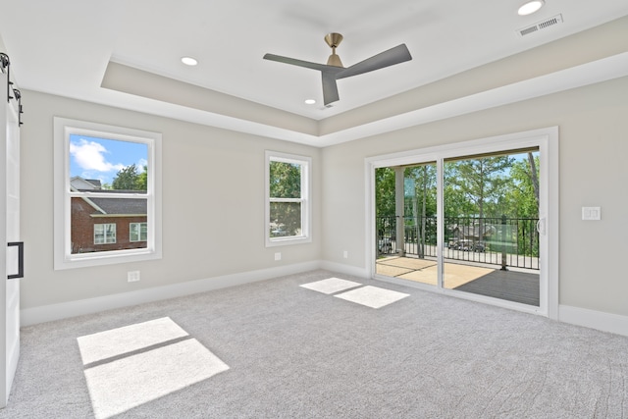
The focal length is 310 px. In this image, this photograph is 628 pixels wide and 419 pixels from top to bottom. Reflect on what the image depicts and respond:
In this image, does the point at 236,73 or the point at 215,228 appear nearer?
the point at 236,73

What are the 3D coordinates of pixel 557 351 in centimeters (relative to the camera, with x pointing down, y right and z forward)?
(116, 200, 254)

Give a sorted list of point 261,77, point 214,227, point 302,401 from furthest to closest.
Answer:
1. point 214,227
2. point 261,77
3. point 302,401

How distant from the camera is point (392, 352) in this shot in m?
2.54

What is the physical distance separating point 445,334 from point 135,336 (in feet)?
9.48

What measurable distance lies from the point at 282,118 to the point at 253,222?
168cm

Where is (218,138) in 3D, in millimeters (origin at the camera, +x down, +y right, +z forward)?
(-1031, -1396, 4531)

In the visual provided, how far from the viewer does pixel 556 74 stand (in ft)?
9.29

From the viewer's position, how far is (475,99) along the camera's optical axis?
347cm

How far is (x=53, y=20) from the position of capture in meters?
2.00

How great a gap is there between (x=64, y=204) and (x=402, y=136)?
4.34m

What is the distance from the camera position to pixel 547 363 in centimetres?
235

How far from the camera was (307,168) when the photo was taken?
5805 millimetres

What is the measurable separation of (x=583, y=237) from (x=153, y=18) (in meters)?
4.40

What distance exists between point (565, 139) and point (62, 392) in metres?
4.76

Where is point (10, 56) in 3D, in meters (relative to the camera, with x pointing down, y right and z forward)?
(-1.21, -2.41, 2.46)

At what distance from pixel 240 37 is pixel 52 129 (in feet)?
7.38

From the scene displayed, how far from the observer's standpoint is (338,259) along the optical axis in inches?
222

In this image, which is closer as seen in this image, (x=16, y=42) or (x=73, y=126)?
(x=16, y=42)

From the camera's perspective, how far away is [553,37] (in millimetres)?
2766

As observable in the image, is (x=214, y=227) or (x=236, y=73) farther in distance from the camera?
(x=214, y=227)

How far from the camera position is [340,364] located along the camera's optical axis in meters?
2.36

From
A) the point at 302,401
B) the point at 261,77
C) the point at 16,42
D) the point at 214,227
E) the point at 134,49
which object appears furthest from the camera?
the point at 214,227
